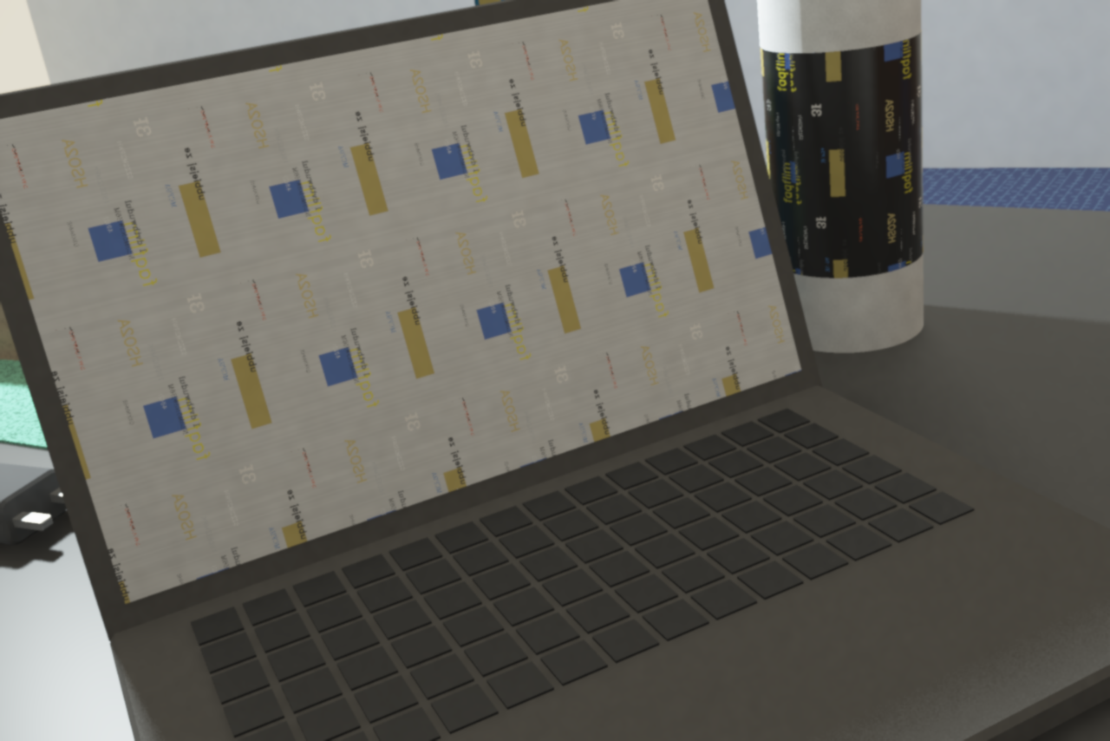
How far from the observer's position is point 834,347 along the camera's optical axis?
0.602 metres

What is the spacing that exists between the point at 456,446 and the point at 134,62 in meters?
5.567

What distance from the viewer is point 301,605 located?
42.9 cm

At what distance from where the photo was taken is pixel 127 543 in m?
0.430

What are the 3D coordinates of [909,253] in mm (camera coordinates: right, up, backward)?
(175, 58, -588)

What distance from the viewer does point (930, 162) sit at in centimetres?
399.8

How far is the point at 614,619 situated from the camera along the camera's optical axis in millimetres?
395

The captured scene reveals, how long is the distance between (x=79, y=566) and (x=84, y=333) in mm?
127

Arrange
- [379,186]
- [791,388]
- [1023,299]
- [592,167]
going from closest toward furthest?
[379,186]
[592,167]
[791,388]
[1023,299]

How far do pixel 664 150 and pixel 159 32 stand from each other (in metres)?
5.371

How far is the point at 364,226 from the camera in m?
0.464

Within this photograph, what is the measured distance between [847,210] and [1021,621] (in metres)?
0.255

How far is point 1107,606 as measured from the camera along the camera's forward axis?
0.370 m

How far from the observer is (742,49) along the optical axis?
4140 mm

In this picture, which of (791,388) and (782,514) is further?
(791,388)

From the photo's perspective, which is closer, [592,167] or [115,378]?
[115,378]

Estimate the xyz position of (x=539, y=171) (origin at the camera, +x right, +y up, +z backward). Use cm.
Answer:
(-0.6, 8.2, -49.2)
